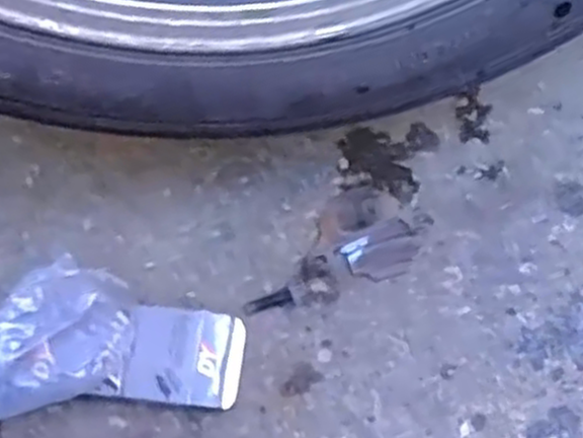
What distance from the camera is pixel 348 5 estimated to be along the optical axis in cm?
39.1

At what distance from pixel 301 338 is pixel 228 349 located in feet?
0.150

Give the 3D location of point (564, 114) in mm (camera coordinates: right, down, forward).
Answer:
(183, -70, 519)

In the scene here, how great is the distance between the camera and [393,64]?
0.399 meters

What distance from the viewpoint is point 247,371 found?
0.484 metres

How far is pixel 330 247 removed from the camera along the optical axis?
1.643 ft

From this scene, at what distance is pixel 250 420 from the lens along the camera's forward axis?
47.5 centimetres

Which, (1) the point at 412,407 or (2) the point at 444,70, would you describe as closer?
(2) the point at 444,70

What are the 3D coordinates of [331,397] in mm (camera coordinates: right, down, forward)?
(24, 107, 471)

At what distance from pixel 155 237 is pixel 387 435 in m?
0.195

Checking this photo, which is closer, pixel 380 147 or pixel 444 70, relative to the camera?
pixel 444 70

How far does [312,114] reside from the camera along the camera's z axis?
42.0cm

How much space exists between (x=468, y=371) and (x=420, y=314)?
1.77 inches

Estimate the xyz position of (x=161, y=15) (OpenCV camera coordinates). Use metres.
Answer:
(-0.062, -0.097, 0.394)

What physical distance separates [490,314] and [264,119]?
184 millimetres

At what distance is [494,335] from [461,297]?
31 mm

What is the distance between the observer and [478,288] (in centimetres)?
48.3

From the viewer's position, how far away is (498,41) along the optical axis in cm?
39.2

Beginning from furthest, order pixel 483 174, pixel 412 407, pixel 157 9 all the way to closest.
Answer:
pixel 483 174
pixel 412 407
pixel 157 9

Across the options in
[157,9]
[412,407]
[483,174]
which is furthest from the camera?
[483,174]

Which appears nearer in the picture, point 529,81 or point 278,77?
point 278,77

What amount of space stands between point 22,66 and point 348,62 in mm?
154

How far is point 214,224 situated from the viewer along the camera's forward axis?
20.59 inches
